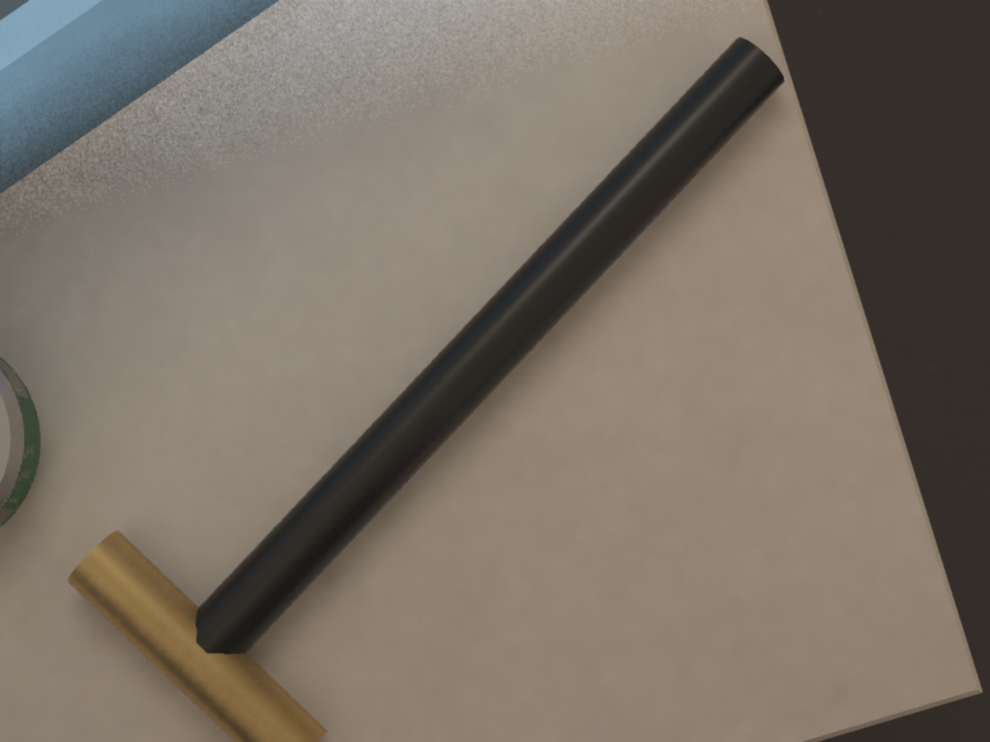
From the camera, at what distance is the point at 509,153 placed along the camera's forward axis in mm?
781

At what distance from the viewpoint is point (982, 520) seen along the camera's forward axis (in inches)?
54.67

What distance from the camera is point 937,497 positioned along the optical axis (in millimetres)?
1390

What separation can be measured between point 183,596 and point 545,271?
18.3 centimetres

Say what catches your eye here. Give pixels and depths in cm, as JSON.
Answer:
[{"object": "hammer", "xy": [409, 426], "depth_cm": 74.8}]

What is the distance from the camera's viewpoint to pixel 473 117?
782mm

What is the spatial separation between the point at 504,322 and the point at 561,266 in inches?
1.19

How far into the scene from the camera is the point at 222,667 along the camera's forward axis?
742 mm

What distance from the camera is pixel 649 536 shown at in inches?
30.29

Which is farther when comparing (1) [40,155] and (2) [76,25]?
(1) [40,155]

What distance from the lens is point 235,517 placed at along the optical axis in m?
0.771

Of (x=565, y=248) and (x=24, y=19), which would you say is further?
(x=565, y=248)

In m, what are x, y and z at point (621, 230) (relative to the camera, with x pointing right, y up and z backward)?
(0.048, 0.053, -0.755)

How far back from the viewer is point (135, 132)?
2.569 ft

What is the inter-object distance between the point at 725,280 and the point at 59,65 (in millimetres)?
264

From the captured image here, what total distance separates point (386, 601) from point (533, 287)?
0.134 meters

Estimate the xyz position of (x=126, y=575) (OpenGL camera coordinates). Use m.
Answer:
(-0.137, -0.076, -0.745)
